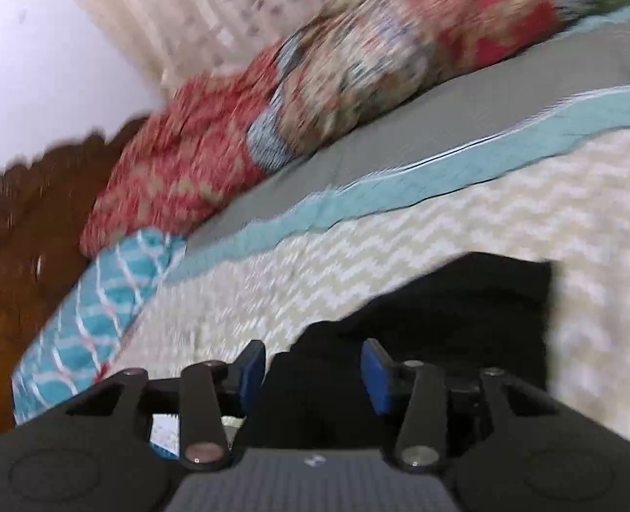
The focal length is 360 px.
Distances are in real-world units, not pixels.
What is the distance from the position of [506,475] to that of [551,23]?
2.048ft

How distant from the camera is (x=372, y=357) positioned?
111mm

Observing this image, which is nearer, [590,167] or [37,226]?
[590,167]

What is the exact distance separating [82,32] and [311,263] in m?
1.575

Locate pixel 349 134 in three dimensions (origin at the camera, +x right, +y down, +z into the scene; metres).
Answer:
(0.061, -0.213, 0.616)

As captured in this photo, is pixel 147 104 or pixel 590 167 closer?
pixel 590 167

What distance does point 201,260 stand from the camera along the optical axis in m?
0.685

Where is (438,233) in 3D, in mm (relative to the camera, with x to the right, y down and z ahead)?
(106, -19, 302)

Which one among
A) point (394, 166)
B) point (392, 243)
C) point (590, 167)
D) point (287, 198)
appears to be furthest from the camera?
point (287, 198)

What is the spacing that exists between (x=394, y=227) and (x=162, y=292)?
0.545m

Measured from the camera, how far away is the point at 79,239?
3.183 ft

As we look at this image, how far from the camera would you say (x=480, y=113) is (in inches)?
15.46

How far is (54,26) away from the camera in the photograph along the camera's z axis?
40.16 inches

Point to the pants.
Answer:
(457,320)

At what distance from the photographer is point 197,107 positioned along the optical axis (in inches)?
41.20

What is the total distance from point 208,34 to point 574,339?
4.882ft

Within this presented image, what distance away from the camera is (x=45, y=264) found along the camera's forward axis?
34.16 inches

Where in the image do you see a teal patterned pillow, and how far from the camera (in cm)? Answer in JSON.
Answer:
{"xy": [91, 310], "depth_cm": 69.7}

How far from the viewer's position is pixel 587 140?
23.3 centimetres
